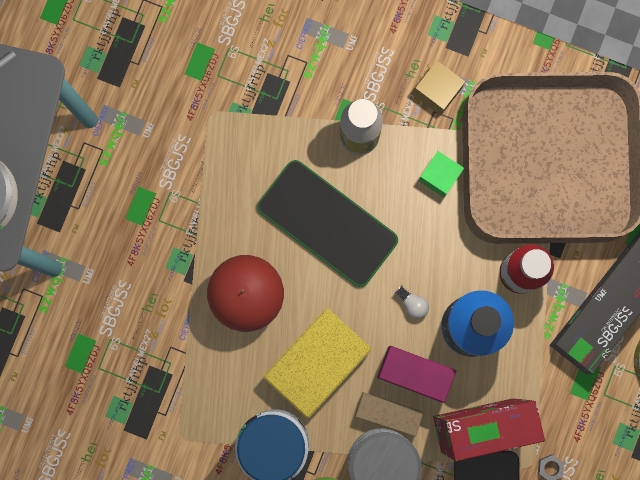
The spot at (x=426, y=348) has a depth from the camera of 5.1 ft.
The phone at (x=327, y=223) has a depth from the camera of 5.1 ft.
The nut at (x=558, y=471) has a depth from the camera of 5.0 ft.
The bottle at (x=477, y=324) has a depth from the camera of 4.6 ft.
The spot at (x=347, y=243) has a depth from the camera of 5.1 ft.
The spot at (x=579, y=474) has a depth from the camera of 5.0 ft.
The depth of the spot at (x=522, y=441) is 4.5 ft.
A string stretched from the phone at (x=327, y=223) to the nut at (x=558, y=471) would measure 1.2 ft.
